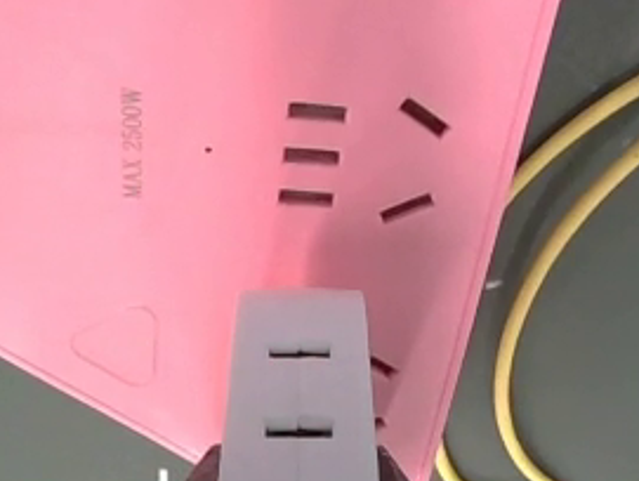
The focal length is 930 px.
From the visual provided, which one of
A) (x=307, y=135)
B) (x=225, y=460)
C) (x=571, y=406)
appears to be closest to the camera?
(x=225, y=460)

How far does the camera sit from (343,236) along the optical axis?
5.31 inches

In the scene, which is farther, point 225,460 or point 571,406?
point 571,406

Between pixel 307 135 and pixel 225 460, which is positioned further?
pixel 307 135

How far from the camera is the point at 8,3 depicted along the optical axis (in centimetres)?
11.7

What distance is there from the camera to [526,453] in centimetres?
19.1

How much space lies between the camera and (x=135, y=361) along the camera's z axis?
14.3 cm

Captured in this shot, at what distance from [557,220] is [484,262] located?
3.0 centimetres

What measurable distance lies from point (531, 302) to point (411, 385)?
0.035m

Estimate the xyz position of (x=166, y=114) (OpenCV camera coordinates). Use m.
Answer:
(-0.020, -0.016, 0.125)

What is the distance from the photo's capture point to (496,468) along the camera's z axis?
0.636ft

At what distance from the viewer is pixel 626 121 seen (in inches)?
6.04

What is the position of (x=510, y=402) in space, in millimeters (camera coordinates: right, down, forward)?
(39, 33, 184)

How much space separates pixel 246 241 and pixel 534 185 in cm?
5.5

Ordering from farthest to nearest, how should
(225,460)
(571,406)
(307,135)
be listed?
1. (571,406)
2. (307,135)
3. (225,460)

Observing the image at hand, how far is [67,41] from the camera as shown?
0.120m

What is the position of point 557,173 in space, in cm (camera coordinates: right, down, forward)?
(4.1, -1.1, 15.9)

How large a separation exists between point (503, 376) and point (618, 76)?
0.198ft

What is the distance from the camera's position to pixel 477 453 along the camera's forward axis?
193 millimetres

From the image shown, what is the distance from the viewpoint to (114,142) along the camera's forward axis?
12.6 centimetres

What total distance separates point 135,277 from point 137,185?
15 millimetres

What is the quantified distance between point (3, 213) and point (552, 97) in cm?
8.7
